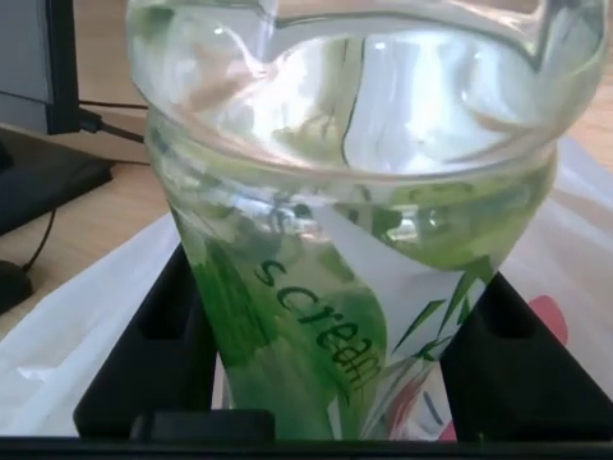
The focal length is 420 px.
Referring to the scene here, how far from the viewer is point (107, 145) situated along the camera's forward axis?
0.382 m

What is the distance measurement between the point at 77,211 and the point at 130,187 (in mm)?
44

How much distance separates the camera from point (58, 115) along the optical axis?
0.194m

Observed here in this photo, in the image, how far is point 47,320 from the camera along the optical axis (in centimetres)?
21.7

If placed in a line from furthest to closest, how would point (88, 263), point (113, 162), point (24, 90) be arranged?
point (113, 162) → point (88, 263) → point (24, 90)

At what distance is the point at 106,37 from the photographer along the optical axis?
431 millimetres

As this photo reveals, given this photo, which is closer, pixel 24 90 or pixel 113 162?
pixel 24 90

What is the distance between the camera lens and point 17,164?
34.7 cm

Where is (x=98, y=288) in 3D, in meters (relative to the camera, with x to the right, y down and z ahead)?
(-0.120, 0.034, 0.237)

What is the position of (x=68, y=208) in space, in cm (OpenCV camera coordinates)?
(-17.9, -1.6, 30.8)

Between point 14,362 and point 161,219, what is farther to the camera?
point 161,219

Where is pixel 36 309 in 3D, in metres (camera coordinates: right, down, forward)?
(-0.148, 0.044, 0.223)

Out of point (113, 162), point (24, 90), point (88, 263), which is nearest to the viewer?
point (24, 90)

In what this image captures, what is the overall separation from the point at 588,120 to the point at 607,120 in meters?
0.011

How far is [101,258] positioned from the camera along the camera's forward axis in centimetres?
25.9

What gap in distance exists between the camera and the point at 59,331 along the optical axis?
210 mm

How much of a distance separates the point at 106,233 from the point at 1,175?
0.441 feet

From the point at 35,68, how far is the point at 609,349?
0.268 metres

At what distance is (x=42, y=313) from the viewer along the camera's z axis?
0.723ft

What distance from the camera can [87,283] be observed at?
24.0cm

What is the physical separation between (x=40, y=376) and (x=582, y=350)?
0.764 feet

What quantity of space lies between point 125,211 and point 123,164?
3.16 inches
